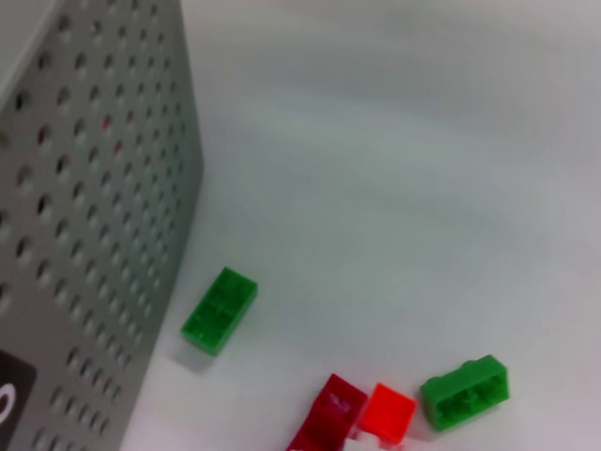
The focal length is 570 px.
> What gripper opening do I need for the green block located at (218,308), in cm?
1.7 centimetres
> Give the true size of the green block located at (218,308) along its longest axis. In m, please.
0.033 metres
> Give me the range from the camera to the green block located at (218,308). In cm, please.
22.3 centimetres
